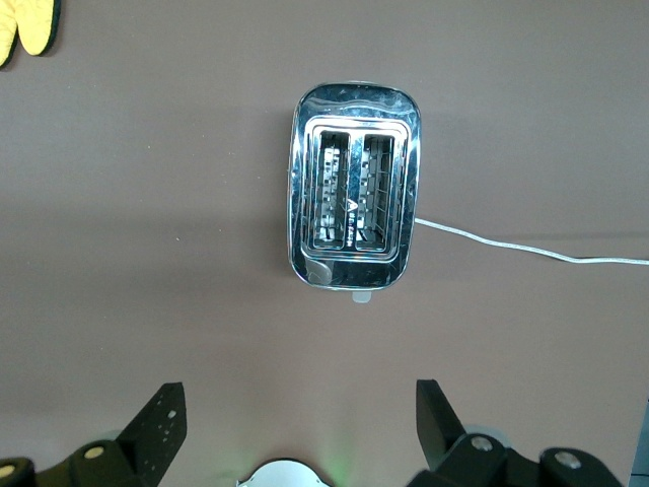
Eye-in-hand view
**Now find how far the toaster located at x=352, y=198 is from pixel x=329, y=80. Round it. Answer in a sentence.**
It comes to 24 centimeters.

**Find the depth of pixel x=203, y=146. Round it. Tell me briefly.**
Somewhere near 63 centimeters.

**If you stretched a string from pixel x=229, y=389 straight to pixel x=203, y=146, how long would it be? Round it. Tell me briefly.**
About 43 centimeters.

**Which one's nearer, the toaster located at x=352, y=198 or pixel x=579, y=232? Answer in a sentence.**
Pretty sure it's the toaster located at x=352, y=198.

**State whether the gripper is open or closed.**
The gripper is open.

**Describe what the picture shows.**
A shiny two-slot toaster with a white cord sits on a plain grey-brown surface, with black gripper fingers at the bottom, a white rounded object between them, and part of a yellow item in the top left corner.

